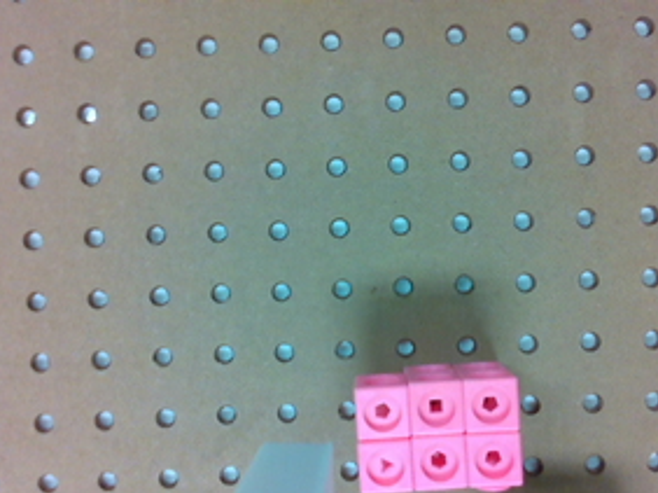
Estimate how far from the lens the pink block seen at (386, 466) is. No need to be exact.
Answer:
0.25 meters
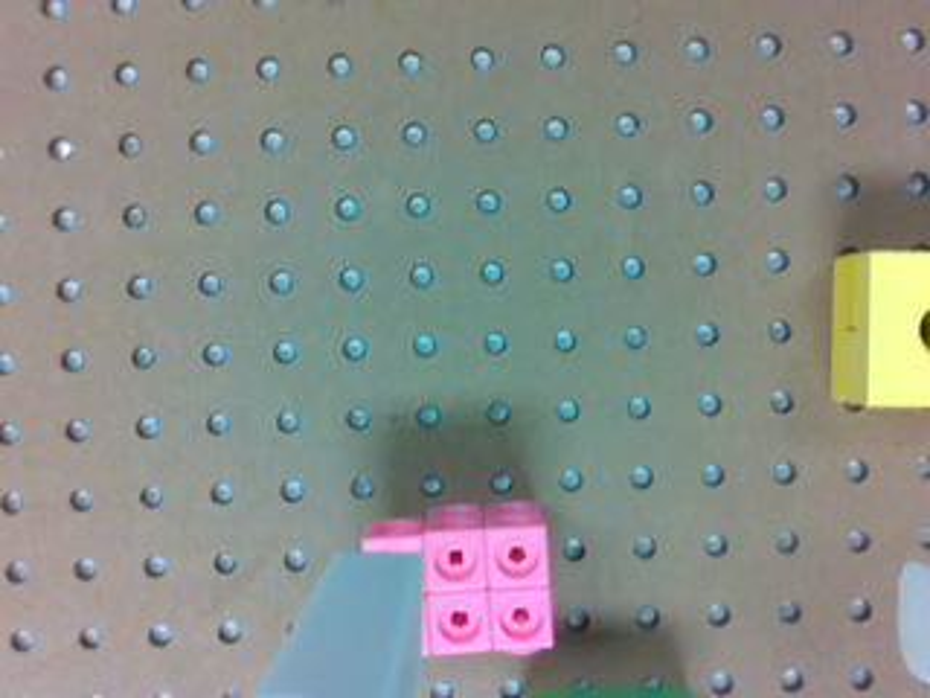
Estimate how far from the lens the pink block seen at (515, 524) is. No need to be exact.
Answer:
0.28 meters
